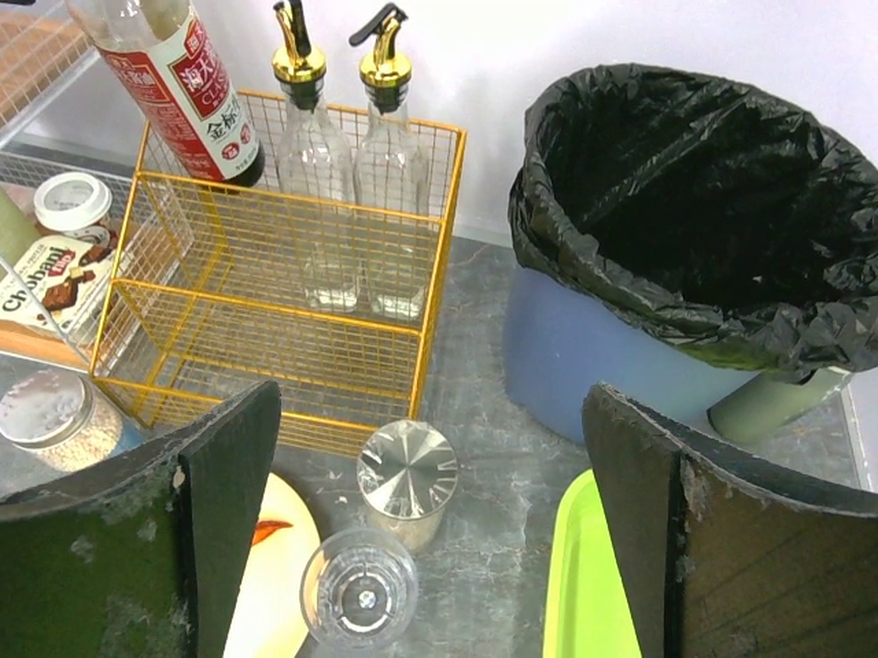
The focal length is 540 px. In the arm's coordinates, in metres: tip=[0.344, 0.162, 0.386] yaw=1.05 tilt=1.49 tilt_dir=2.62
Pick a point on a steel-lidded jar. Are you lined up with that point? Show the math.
Steel-lidded jar: at (409, 474)
Going straight down, the gripper lands at: (407, 599)
Gap right in the image: about -0.002 m
Gap up in the image: about 0.054 m
Image right, in the arm's axes = (cos(yaw), sin(yaw)) = (cos(1.05), sin(1.05)) = (0.498, 0.867)
Image up, in the arm's axes = (-sin(yaw), cos(yaw)) = (-0.867, 0.498)
Move = gap right * image right + gap up * image up = -0.002 * (0.498, 0.867) + 0.054 * (-0.867, 0.498) = (-0.048, 0.025) m
Target = tip + move = (0.344, 0.162) + (-0.048, 0.025) = (0.296, 0.187) m
Distance to move = sqrt((-0.048)^2 + 0.025^2) = 0.054 m
Lined up (within 0.02 m)? 0.054 >= 0.02, so no
